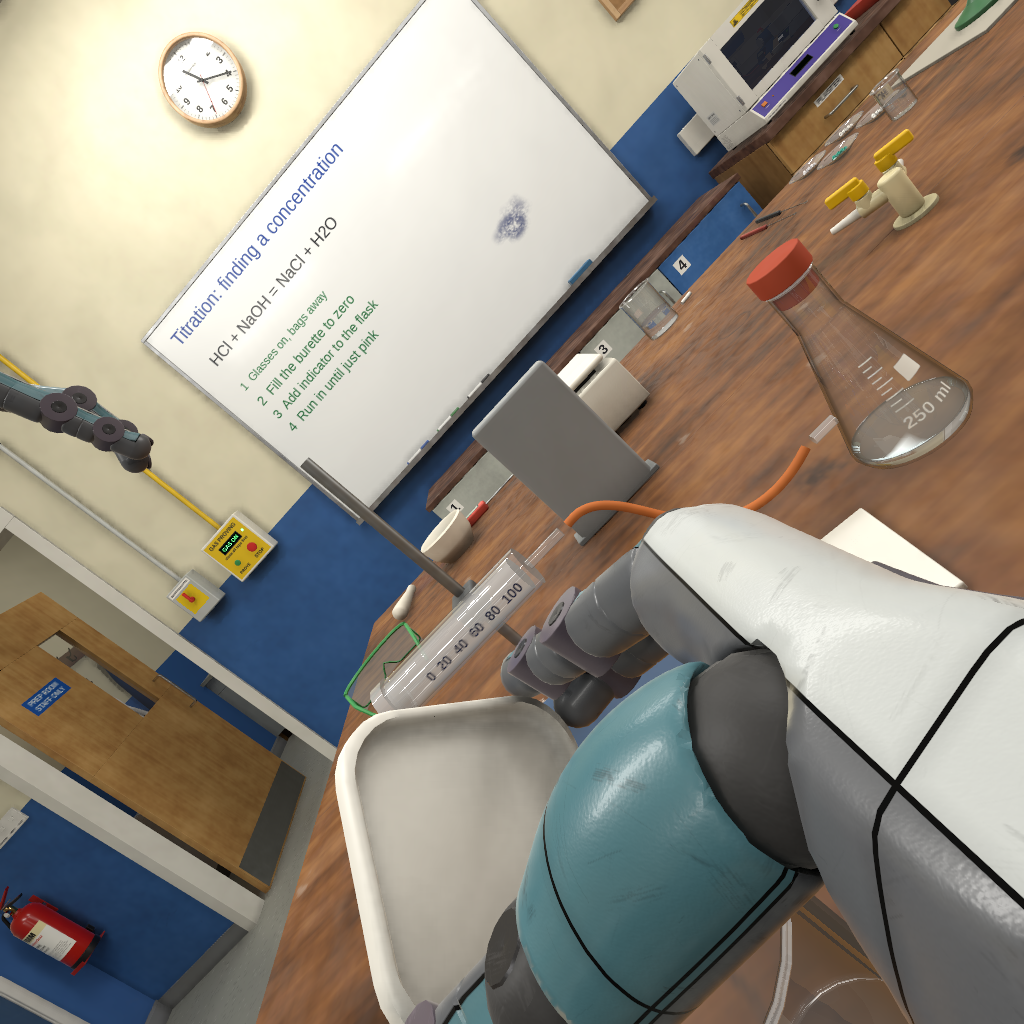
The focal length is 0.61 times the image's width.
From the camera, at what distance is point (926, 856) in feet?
0.203

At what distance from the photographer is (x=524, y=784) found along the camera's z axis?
224 mm

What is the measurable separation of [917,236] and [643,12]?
2419 millimetres

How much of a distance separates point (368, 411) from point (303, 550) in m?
0.690

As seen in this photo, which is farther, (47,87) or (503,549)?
(47,87)

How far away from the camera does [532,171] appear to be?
99.93 inches

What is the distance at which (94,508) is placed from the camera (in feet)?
8.909

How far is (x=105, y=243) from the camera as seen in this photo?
248.0cm

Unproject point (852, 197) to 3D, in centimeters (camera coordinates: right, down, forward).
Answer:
(38.3, -35.4, 71.9)

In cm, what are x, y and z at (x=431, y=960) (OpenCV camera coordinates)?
(-2.2, 12.1, 17.3)

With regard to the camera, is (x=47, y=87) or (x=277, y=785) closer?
(x=47, y=87)

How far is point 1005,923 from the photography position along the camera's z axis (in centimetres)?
5.5

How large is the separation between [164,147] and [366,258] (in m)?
0.831

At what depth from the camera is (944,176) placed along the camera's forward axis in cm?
72.4

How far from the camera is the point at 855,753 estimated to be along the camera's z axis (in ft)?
0.240

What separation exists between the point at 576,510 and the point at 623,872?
37.8 cm

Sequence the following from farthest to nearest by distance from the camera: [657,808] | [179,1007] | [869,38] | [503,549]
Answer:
[179,1007], [869,38], [503,549], [657,808]

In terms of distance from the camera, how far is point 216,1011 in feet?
9.583

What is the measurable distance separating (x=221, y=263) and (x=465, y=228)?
97.3 centimetres

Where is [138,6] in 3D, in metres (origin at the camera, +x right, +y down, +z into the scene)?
(-1.349, -1.826, 2.307)

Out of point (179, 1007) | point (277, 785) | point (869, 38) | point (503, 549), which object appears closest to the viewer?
point (503, 549)

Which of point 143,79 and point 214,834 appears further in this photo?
point 214,834

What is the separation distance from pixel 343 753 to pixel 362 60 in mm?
2886
